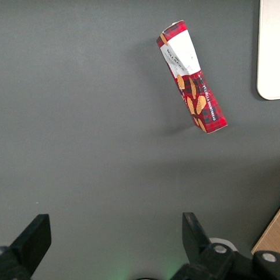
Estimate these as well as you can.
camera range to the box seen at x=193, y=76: 41.5 centimetres
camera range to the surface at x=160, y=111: 53.5 centimetres
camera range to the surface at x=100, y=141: 55.5 centimetres
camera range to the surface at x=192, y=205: 60.1 centimetres
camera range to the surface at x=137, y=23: 48.5 centimetres
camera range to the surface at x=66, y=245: 63.9 centimetres
